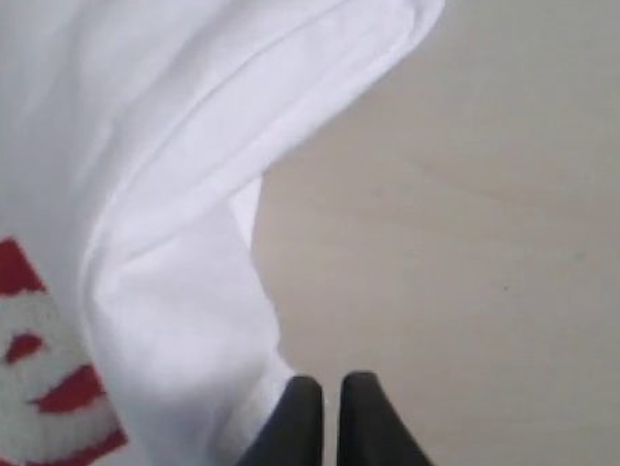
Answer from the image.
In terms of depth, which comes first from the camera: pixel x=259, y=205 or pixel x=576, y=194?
pixel x=576, y=194
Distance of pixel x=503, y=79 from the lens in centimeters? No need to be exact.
18 centimetres
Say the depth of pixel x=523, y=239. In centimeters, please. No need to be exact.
17 centimetres
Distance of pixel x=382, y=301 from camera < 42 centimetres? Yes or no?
yes
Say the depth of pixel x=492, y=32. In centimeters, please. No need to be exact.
18 centimetres
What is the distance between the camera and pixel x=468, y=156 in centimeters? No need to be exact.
18 centimetres
